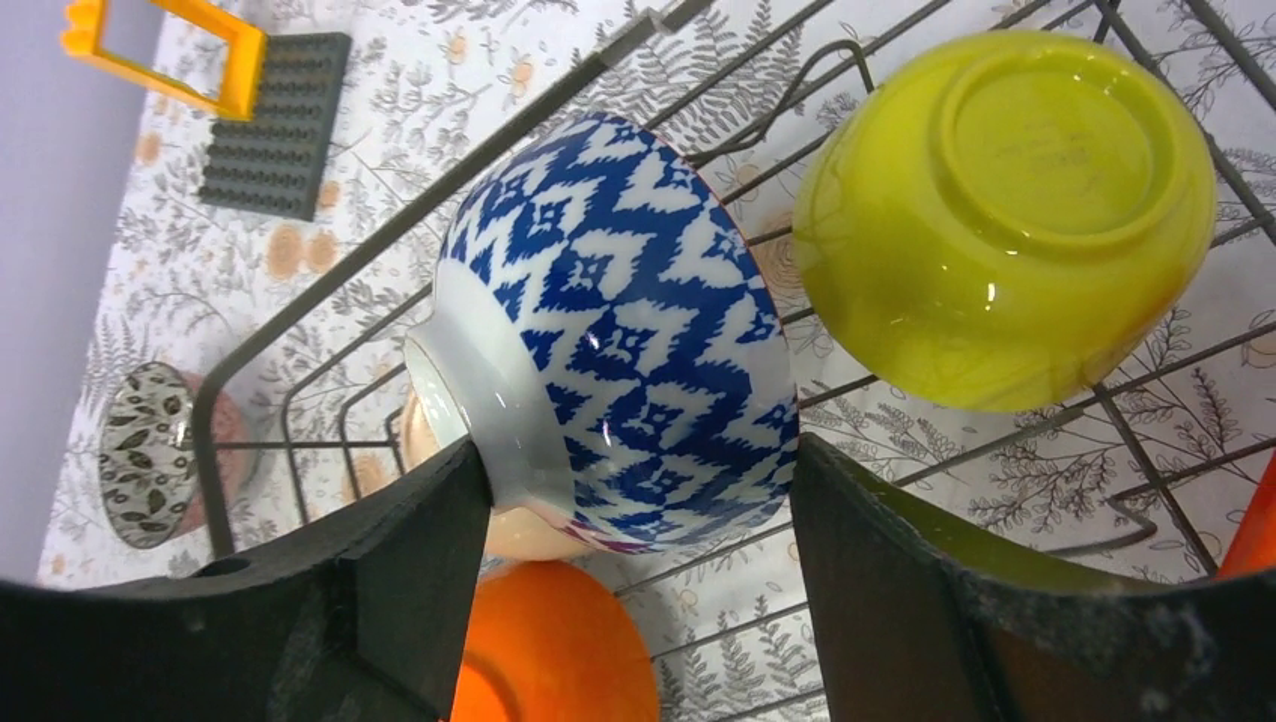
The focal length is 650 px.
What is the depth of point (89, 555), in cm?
54.0
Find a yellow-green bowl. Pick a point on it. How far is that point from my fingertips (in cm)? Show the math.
Where the fingertips would meet: at (640, 448), depth ≈ 14.9 cm
Yellow-green bowl: at (1002, 214), depth ≈ 15.2 cm
Ahead = object depth - fingertip depth = 15.2 - 14.9 = 0.3 cm
Right of the fingertips ≈ 8.5 cm
Down from the fingertips ≈ -5.4 cm
Total distance = √(ahead² + right² + down²) = √(0.3² + 8.5² + (-5.4)²) = 10.1 cm
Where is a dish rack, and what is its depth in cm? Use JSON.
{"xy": [200, 427], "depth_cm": 28.3}
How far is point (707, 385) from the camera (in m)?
0.122
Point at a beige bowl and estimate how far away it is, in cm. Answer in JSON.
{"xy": [524, 540], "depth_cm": 25.4}
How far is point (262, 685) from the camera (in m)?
0.061
